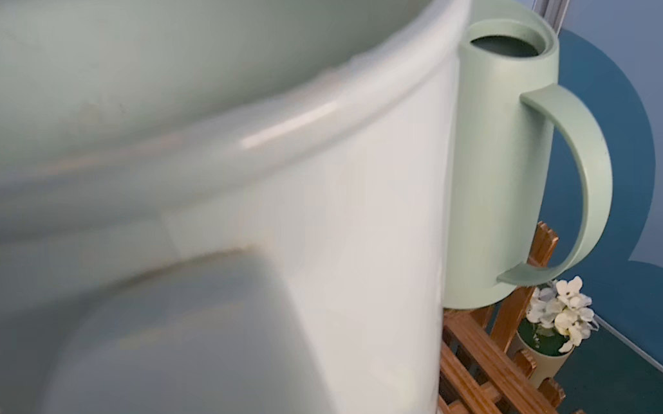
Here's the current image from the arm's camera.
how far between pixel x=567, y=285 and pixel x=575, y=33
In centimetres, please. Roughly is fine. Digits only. 37
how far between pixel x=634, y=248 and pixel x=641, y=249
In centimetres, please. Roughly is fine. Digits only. 1
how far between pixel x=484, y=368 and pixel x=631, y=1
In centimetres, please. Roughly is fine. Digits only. 50
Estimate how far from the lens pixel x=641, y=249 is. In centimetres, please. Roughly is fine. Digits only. 63
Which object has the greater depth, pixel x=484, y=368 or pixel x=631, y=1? pixel x=631, y=1
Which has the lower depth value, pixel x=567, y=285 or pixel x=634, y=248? pixel x=567, y=285
